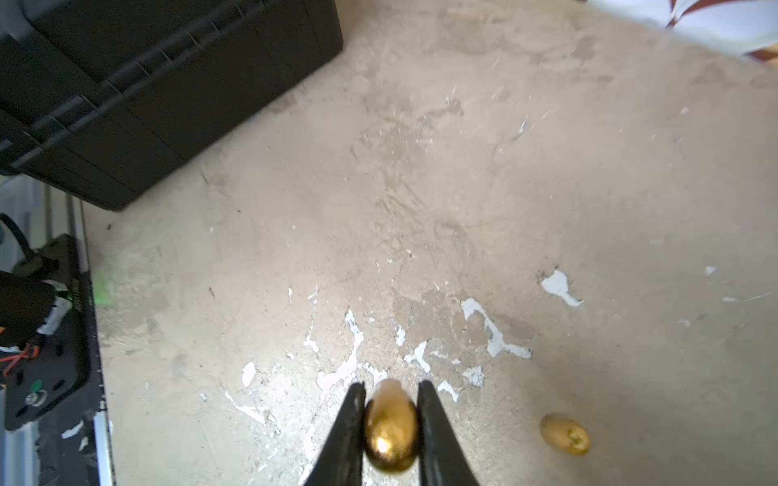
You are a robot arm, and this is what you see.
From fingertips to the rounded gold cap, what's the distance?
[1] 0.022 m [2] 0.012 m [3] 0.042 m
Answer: [1]
